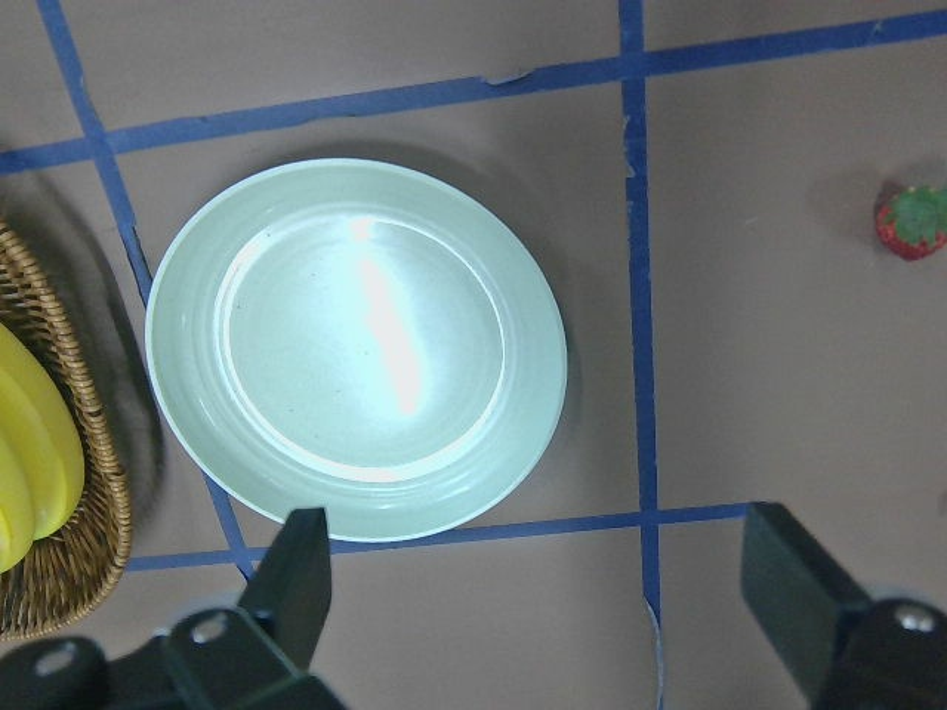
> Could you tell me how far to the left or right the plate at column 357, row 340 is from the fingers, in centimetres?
Left 7.8 cm.
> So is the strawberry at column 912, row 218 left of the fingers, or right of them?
Right.
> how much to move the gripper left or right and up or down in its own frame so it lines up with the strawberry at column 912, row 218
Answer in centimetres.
Right 16.5 cm, then up 6.7 cm.
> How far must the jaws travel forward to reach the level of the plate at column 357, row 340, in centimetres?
18.4 cm.
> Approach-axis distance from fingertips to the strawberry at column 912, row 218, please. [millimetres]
152 mm.
